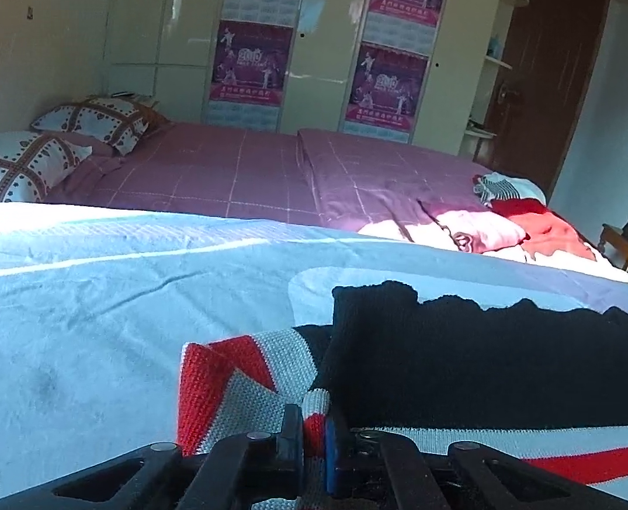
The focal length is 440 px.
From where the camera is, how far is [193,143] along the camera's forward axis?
59.80 inches

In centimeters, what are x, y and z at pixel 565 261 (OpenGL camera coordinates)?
(66.6, 0.2, -103.4)

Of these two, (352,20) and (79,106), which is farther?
(352,20)

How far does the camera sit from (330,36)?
212.3 centimetres

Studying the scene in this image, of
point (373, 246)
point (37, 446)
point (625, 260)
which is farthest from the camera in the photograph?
point (625, 260)

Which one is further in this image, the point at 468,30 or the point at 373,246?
the point at 468,30

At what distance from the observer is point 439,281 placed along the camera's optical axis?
280mm

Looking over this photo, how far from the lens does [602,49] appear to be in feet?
8.688

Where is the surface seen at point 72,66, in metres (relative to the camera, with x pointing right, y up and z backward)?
(-1.024, 0.847, -1.566)

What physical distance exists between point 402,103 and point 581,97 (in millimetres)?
1739

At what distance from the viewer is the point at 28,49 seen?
1140 millimetres

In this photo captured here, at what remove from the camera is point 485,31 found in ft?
7.085

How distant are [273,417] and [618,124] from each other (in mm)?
3486

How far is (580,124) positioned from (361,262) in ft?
11.691

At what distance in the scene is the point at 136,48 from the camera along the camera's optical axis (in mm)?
2011

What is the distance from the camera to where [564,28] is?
2.575 m

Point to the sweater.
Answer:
[488, 375]

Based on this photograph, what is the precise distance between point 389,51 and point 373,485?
2.437m
